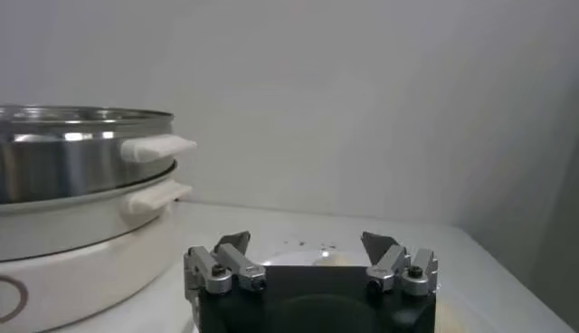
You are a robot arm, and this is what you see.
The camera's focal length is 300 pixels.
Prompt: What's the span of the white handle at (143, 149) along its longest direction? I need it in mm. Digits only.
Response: 92

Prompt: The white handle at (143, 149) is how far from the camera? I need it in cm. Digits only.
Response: 31.1

